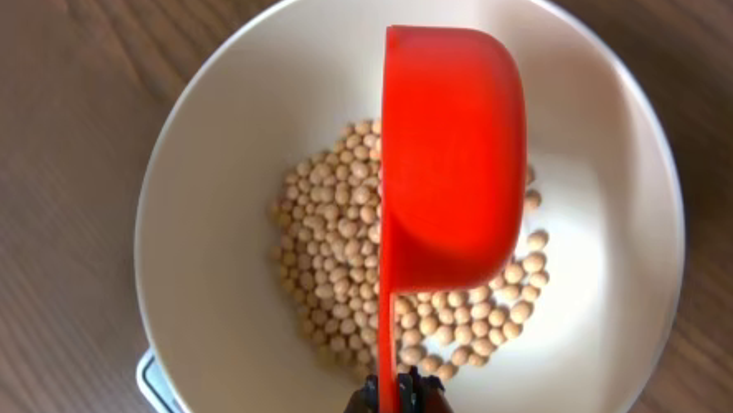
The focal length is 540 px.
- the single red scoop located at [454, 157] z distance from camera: 0.098 metres
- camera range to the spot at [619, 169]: 0.160 metres
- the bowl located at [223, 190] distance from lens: 0.206 metres
